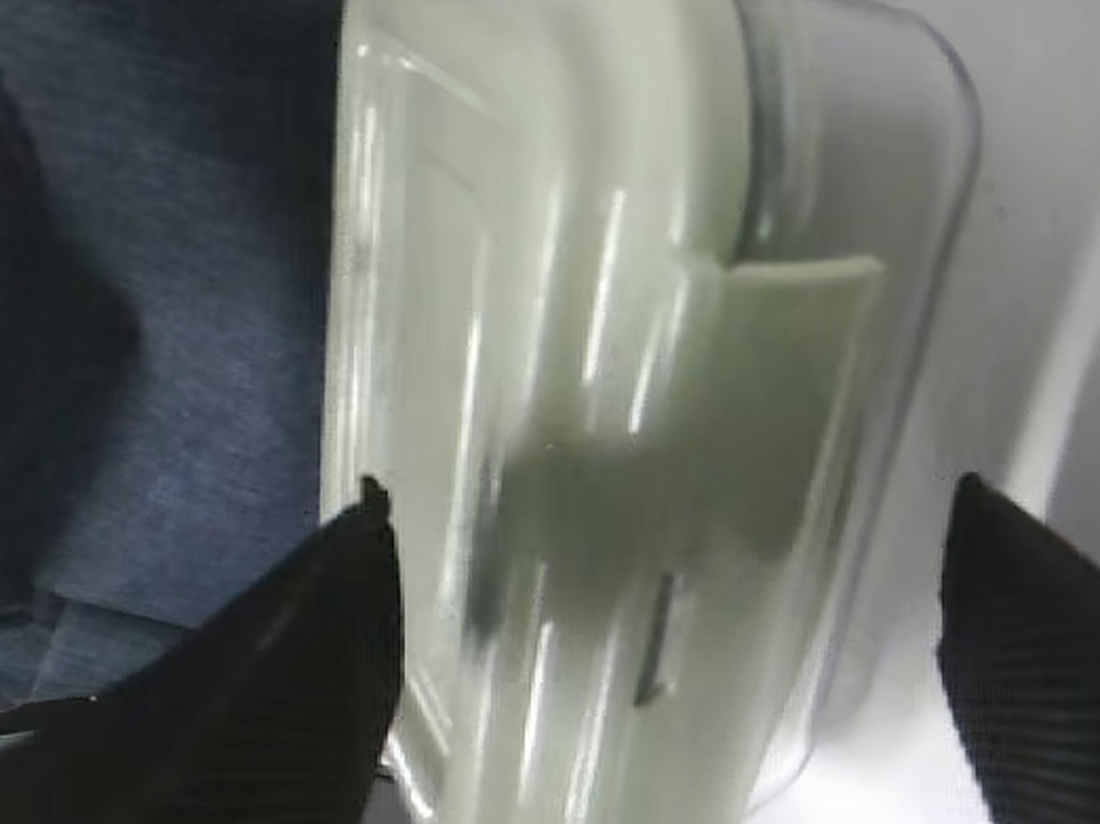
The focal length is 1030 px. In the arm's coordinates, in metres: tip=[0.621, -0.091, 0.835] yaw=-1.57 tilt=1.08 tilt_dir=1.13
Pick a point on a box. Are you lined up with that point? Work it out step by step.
Box: at (572, 296)
Spot straight below the gripper: (669, 557)
Gap right in the picture ~ 0.009 m, ignoring height (the point only appears left of the landing spot because of the viewpoint)
Gap up in the picture ~ 0.030 m
Picture right, in the arm's axes = (cos(yaw), sin(yaw)) = (cos(-1.57), sin(-1.57)) = (0.001, -1.000)
Picture up, in the arm's axes = (-sin(yaw), cos(yaw)) = (1.000, 0.001)
Move = gap right * picture right + gap up * picture up = 0.009 * (0.001, -1.000) + 0.030 * (1.000, 0.001) = (0.030, -0.009) m
Target = tip + move = (0.621, -0.091) + (0.030, -0.009) = (0.651, -0.100) m
Distance to move = sqrt(0.030**2 + (-0.009)**2) = 0.031 m
Lined up (within 0.02 m)? 0.031 >= 0.02, so no
